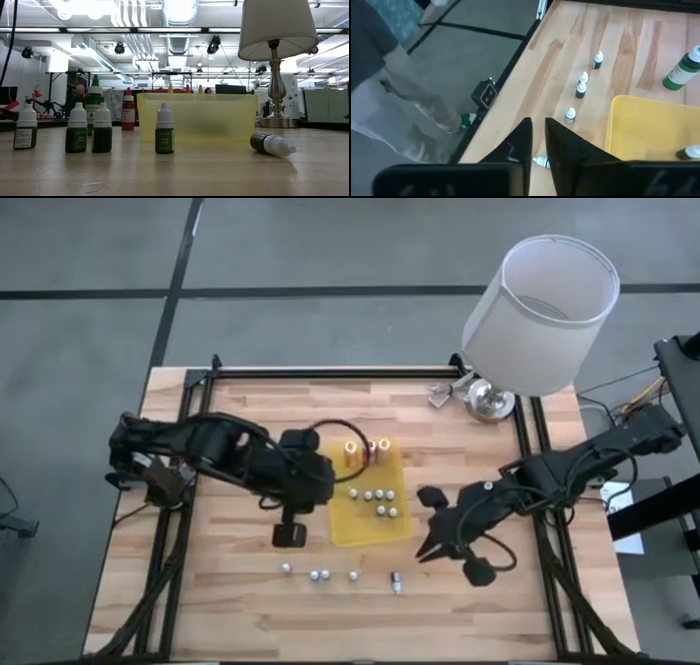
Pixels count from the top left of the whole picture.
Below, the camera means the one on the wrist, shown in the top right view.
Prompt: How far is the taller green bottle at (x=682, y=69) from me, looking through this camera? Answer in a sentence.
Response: In camera coordinates, the taller green bottle at (x=682, y=69) has a depth of 32.2 cm.

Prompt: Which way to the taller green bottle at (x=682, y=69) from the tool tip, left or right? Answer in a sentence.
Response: In the photo, the taller green bottle at (x=682, y=69) is found to the right of the gripper.

